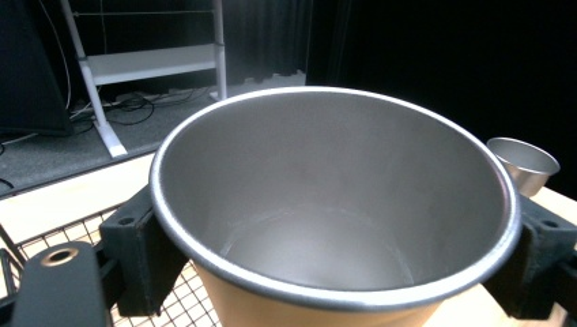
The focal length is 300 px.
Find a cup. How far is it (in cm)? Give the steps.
Location: (535, 160)
Edge pixels: (499, 138), (545, 183)
Span in the image = sqrt((545 - 499)^2 + (183 - 138)^2) = 64 px
True span: about 7.4 cm
Depth = focal length * true span / span in the image = 300 * 7.4 / 64 = 34.7 cm
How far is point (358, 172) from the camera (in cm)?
10.5
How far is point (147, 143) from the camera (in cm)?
157.9
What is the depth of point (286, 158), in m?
0.104
